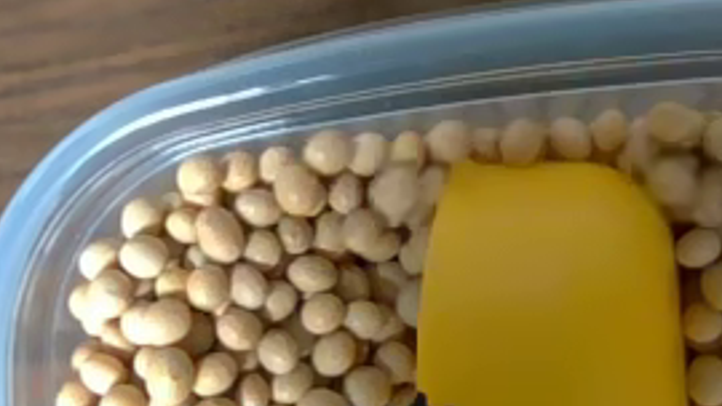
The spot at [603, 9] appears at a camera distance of 11 cm.
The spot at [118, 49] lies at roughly 20 cm from the camera.
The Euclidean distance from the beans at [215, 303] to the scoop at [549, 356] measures 5 cm.
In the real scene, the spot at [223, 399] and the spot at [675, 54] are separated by 8 cm, point to point.
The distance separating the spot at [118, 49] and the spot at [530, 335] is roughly 13 cm.
